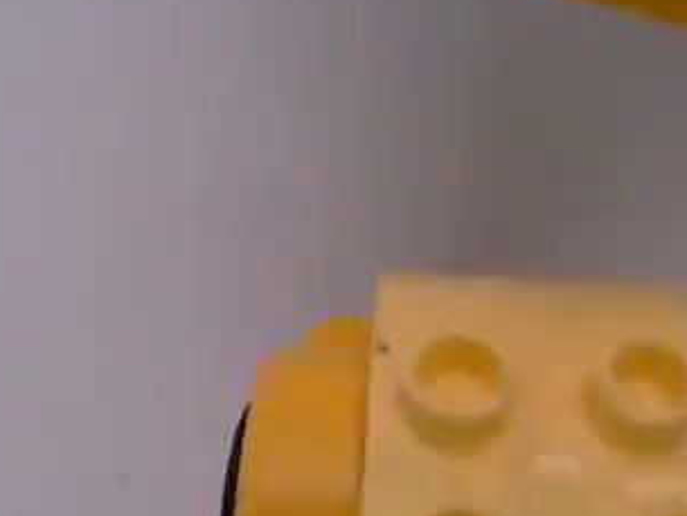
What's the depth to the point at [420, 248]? The camera is separated from the point at [420, 248] by 14.3 cm.
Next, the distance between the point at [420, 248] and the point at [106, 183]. Measured in 3D, the distance from the point at [420, 248] to the point at [106, 183] is 5.5 cm.
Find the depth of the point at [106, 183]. The point at [106, 183] is at a depth of 15.5 cm.
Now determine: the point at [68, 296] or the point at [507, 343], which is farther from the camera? Of the point at [68, 296] and the point at [507, 343], the more remote from the camera is the point at [68, 296].
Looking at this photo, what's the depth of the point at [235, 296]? The estimated depth of the point at [235, 296] from the camera is 13.8 cm.
